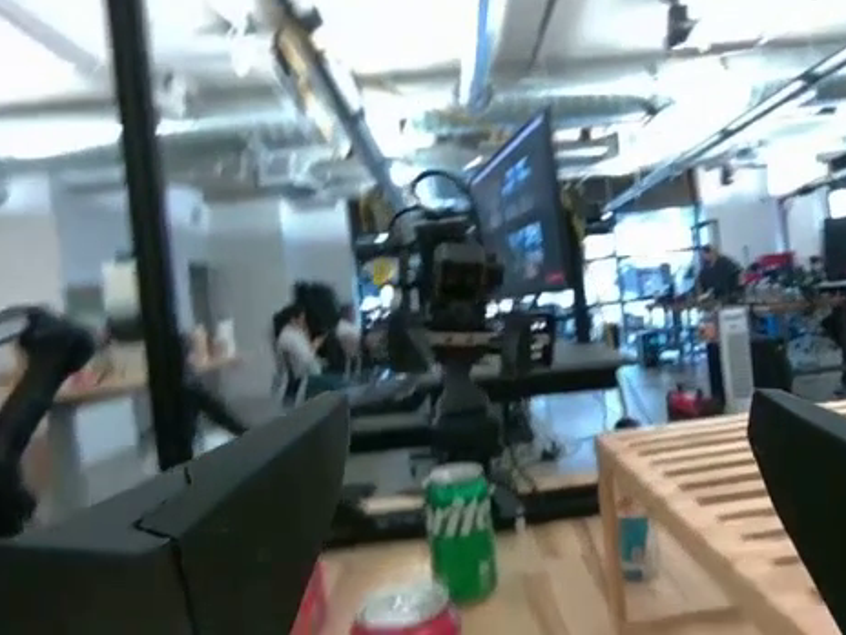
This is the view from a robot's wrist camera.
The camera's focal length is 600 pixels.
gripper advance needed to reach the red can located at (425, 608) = 15.9 centimetres
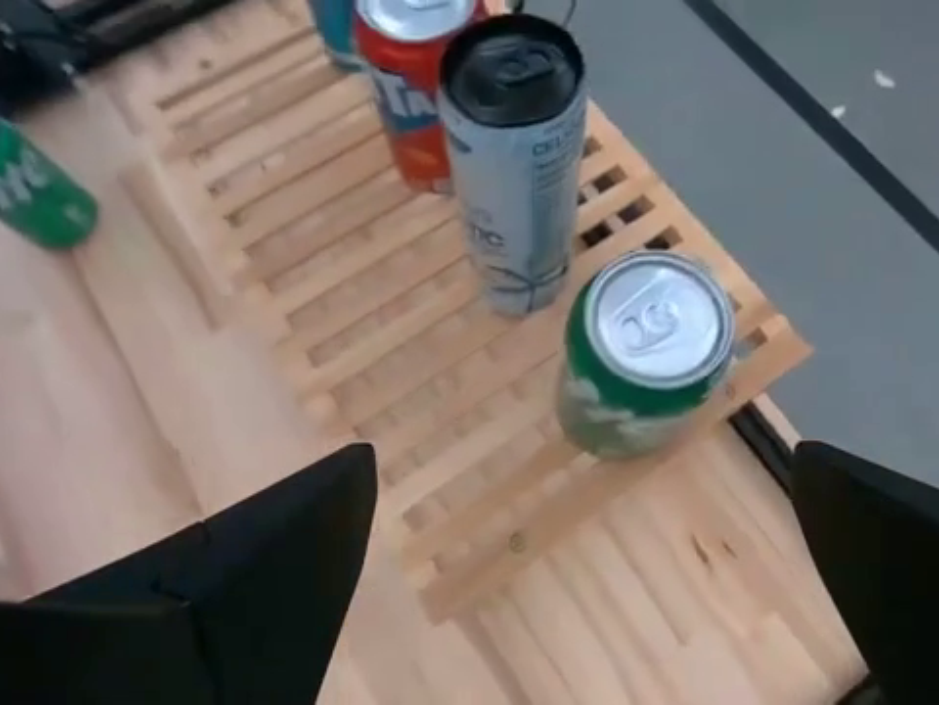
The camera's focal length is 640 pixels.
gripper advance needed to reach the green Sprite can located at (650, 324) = 9.7 centimetres
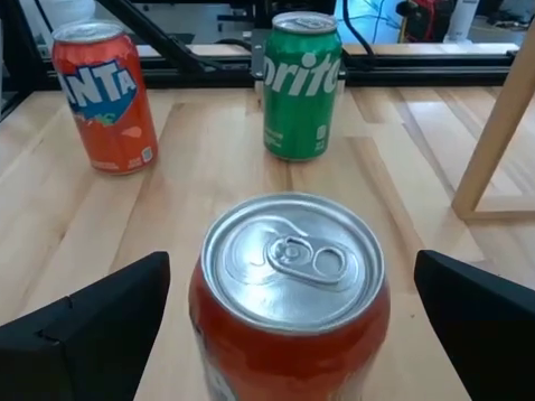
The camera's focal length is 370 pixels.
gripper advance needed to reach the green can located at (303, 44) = 21.2 centimetres
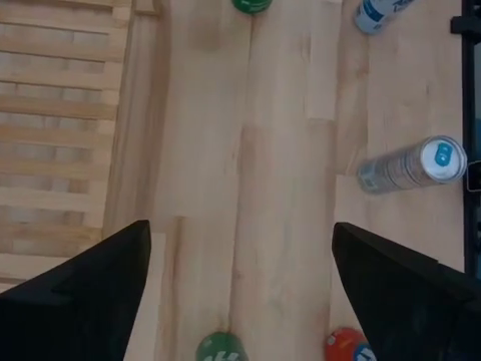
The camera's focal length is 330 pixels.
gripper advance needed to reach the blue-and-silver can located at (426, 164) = 22.7 centimetres
